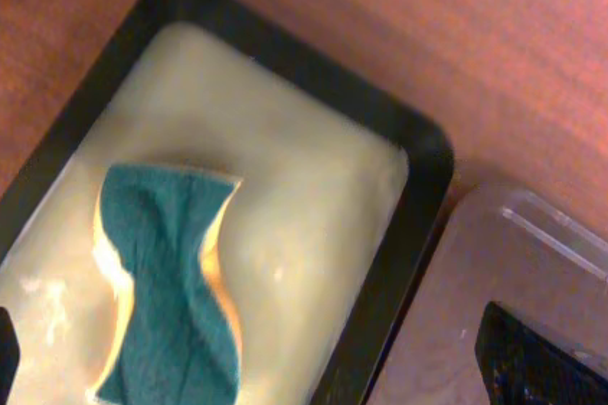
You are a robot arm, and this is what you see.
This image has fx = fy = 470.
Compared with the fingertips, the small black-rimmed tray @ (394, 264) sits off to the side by eight centimetres to the right.
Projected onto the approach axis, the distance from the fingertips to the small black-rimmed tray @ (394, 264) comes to thirteen centimetres.
